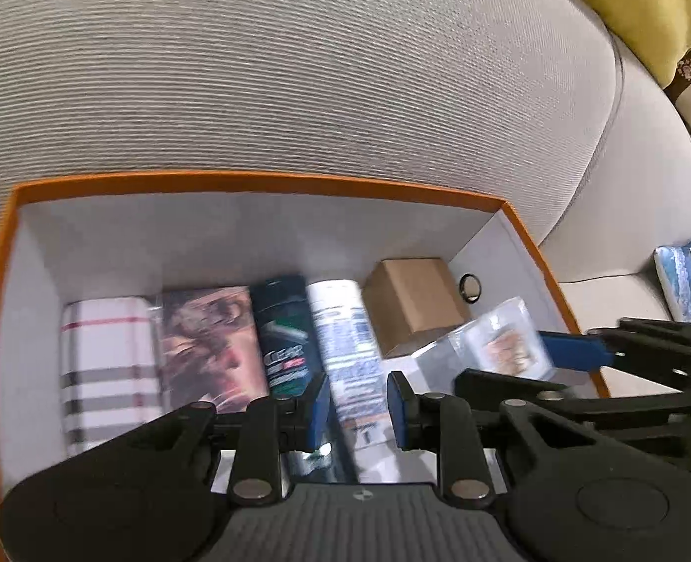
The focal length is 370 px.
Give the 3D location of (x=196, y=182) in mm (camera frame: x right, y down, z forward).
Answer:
(-63, -41, 142)

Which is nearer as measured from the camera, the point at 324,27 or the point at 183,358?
the point at 324,27

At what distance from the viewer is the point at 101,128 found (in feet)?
0.407

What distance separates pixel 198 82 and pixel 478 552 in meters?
0.176

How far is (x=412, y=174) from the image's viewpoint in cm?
21.0

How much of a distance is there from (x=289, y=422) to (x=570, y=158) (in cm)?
29.8

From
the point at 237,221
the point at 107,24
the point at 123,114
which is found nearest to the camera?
the point at 107,24

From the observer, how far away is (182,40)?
117mm

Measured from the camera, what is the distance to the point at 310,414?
100 millimetres

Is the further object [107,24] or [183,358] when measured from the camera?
[183,358]

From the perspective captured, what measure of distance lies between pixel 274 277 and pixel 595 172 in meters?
0.310

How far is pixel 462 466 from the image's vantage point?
0.213 feet

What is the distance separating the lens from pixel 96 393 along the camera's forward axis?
0.514 ft

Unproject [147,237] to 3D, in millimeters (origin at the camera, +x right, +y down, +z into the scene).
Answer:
(-95, -21, 158)

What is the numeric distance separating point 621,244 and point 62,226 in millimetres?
589

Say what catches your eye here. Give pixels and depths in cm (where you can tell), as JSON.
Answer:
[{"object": "orange-rimmed box", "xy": [272, 179], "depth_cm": 15.7}, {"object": "yellow cushion", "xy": [659, 5]}]

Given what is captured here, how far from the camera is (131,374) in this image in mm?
171

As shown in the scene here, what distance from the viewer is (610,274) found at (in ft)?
1.543
